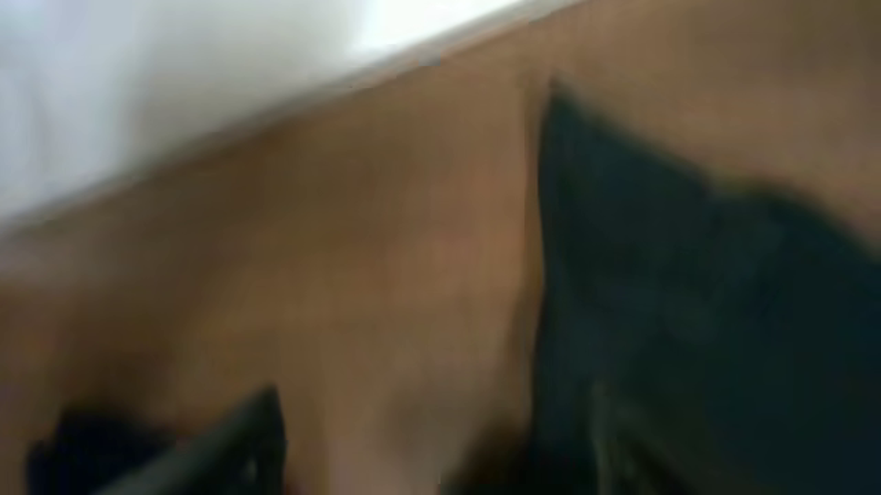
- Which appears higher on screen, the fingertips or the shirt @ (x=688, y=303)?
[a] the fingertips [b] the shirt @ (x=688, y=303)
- [b] the shirt @ (x=688, y=303)
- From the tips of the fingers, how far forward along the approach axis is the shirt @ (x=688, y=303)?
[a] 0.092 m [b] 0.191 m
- [a] 0.092 m
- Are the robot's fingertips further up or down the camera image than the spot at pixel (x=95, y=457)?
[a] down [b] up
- [b] up
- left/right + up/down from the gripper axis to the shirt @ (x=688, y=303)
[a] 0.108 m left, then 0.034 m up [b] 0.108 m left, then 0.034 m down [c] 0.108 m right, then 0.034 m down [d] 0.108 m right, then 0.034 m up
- [c] 0.108 m right, then 0.034 m down
